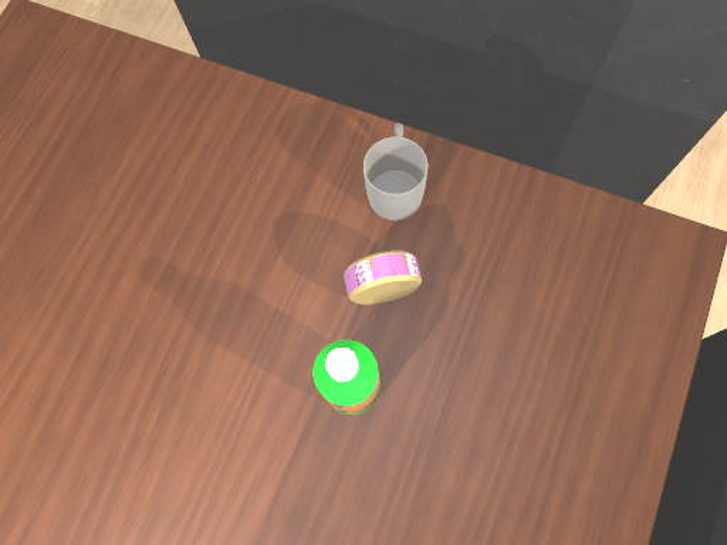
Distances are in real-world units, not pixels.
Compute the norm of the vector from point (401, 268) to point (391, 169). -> 17.2 cm
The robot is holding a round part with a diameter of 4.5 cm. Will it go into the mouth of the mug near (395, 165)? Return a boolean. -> true
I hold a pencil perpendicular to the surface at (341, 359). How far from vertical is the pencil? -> 0 degrees
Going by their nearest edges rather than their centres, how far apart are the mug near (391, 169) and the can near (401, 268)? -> 6.1 cm
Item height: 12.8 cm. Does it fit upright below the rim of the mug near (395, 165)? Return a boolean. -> false
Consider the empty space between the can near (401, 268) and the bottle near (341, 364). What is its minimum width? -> 5.8 cm
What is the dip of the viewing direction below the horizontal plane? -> 72 degrees
